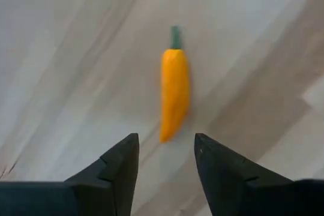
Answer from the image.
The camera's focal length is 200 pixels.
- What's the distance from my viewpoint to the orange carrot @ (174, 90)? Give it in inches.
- 4.3 inches
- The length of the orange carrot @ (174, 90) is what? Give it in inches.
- 2.5 inches
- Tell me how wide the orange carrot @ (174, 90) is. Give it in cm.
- 1.7 centimetres
